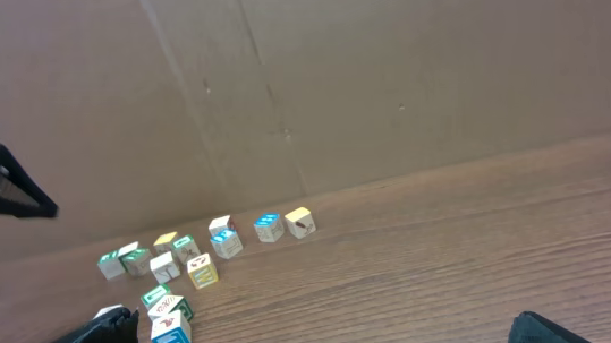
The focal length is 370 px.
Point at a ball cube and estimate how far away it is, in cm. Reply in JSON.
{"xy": [268, 224], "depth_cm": 52.7}
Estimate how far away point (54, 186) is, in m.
0.732
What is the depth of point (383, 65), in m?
0.551
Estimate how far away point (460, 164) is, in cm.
59.6
